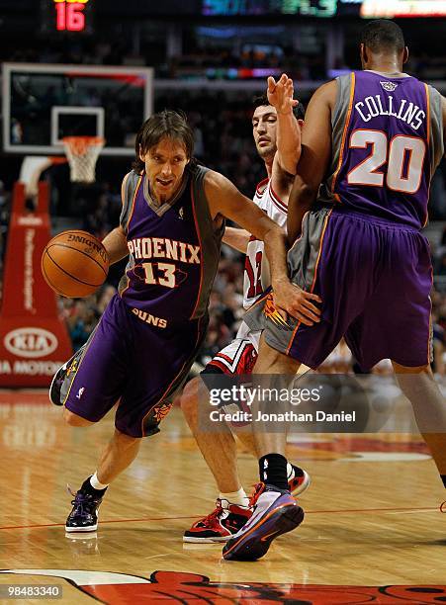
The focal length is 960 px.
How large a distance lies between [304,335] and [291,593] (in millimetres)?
1082

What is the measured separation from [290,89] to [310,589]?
2049 millimetres

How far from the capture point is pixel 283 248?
14.0 feet

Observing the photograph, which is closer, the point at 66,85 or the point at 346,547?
the point at 346,547

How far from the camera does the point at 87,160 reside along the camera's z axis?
49.5 feet

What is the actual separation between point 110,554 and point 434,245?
58.9 ft

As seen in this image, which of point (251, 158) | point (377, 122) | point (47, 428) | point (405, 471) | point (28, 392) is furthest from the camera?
point (251, 158)

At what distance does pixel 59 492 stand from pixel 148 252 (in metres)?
1.96

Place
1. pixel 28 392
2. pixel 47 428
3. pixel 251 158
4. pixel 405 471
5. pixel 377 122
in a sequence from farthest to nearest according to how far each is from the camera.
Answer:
pixel 251 158 → pixel 28 392 → pixel 47 428 → pixel 405 471 → pixel 377 122

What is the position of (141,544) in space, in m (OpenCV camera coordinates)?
(-0.37, 1.10, 4.40)

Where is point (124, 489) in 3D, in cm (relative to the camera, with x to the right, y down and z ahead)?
(-61, 116, 600)

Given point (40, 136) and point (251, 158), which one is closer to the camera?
point (40, 136)

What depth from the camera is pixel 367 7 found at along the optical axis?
947 inches

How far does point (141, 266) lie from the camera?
15.3 ft

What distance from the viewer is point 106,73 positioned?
15352 mm

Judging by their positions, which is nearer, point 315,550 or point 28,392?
point 315,550

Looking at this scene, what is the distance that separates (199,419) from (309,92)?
21.5 m

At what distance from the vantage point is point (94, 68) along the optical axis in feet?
50.2

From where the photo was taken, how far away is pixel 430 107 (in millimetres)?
4176

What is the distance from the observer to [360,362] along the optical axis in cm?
429

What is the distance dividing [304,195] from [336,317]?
57 centimetres

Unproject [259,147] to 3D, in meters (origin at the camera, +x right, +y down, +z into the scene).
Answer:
(0.20, -0.83, 5.16)

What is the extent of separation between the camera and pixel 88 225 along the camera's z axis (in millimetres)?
20078
